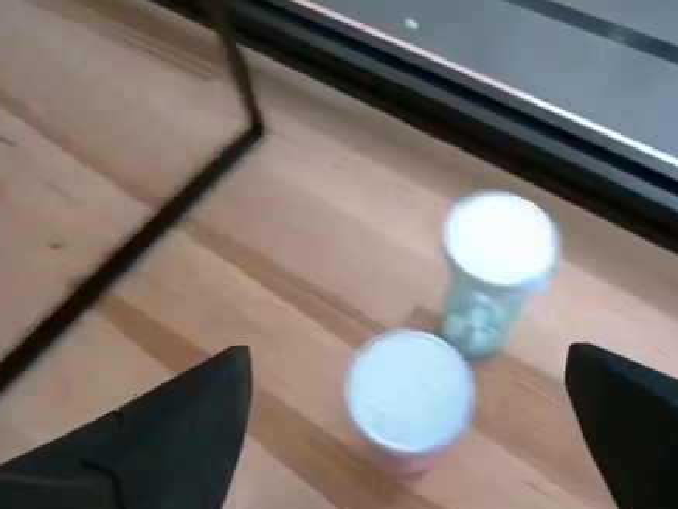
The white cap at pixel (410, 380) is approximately 2.7 cm in width.
